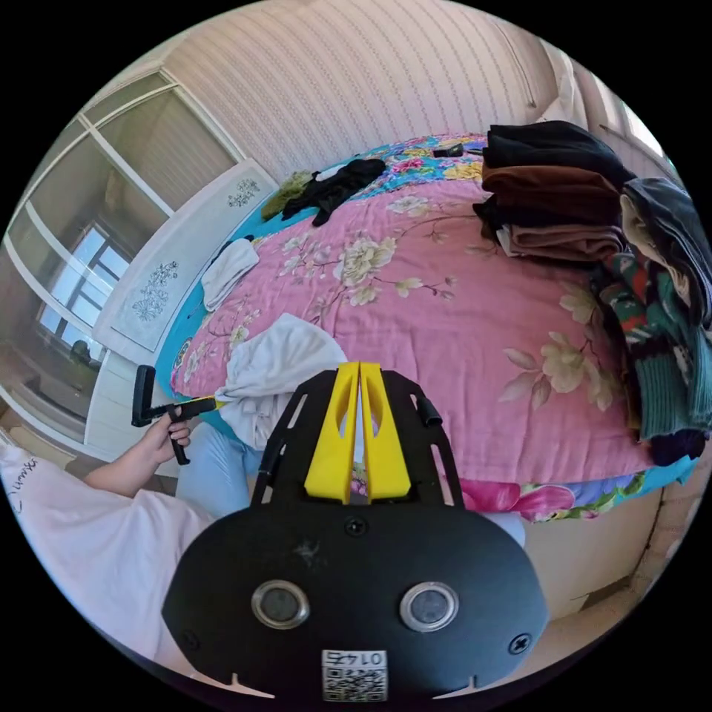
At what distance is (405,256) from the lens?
1.421 feet

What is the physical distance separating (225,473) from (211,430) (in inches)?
6.10

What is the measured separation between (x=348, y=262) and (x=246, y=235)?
1.10m

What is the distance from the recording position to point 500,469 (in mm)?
221

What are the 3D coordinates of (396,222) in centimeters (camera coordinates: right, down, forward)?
(11.0, -40.1, 50.6)

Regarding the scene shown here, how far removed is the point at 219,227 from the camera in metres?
1.16

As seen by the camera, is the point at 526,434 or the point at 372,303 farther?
the point at 372,303

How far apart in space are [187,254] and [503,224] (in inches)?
66.07

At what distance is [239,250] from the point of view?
0.79m

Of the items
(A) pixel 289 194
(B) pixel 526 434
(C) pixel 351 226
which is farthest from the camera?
(A) pixel 289 194

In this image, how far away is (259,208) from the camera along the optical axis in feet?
4.35

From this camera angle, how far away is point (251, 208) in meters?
1.34

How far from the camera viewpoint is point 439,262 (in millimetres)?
389

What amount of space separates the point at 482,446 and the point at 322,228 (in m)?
0.79

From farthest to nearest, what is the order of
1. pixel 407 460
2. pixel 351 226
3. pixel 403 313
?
1. pixel 351 226
2. pixel 403 313
3. pixel 407 460

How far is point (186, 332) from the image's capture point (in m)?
0.88

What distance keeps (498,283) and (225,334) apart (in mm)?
775

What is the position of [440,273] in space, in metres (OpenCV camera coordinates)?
(0.165, -0.182, 0.376)

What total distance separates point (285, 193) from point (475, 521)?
1626 millimetres

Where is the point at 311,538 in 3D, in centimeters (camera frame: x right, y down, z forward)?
(-1.2, 4.4, 4.1)

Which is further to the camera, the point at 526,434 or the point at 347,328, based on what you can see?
the point at 347,328

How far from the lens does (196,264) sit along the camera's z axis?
3.547 feet

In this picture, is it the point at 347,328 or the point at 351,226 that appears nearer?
the point at 347,328
